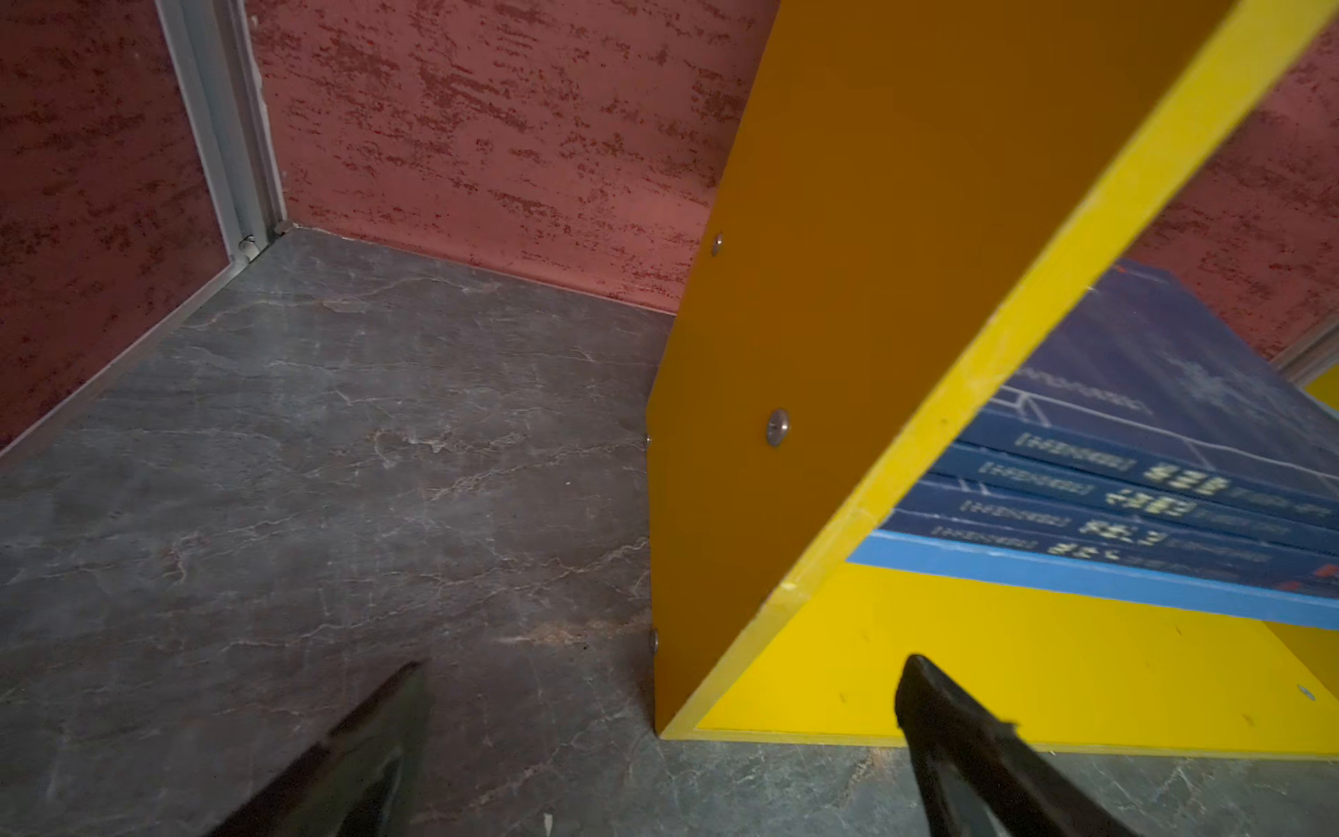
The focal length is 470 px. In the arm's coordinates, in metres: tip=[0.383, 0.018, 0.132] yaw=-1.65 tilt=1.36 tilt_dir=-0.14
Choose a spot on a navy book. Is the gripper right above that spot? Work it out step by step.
Navy book: pixel (1146, 399)
Where the gripper would land: below the picture
Error right in the picture ~ 0.116 m
Error up in the picture ~ 0.055 m
Picture right, in the arm's axes = (cos(yaw), sin(yaw)) = (cos(-1.65), sin(-1.65)) = (-0.079, -0.997)
Picture up, in the arm's axes = (-sin(yaw), cos(yaw)) = (0.997, -0.079)
Move = error right * picture right + error up * picture up = 0.116 * (-0.079, -0.997) + 0.055 * (0.997, -0.079) = (0.046, -0.120) m
Goal = tip + move = (0.383, 0.018) + (0.046, -0.120) = (0.429, -0.102) m
Distance to move = sqrt(0.046**2 + (-0.120)**2) = 0.129 m
Lined up (within 0.02 m)? 0.129 >= 0.02, so no
